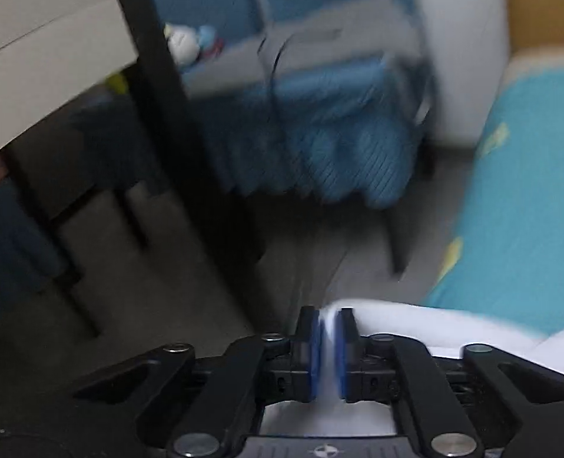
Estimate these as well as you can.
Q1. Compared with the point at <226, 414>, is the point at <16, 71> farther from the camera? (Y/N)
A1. Y

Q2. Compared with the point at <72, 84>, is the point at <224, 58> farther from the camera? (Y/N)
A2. Y

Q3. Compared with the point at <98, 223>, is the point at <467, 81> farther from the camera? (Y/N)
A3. N

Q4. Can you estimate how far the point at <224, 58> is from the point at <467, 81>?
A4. around 55.1 cm

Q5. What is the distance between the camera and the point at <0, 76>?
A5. around 28.6 cm

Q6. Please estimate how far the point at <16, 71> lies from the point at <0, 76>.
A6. around 1.5 cm

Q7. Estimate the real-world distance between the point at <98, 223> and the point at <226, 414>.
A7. around 143.5 cm

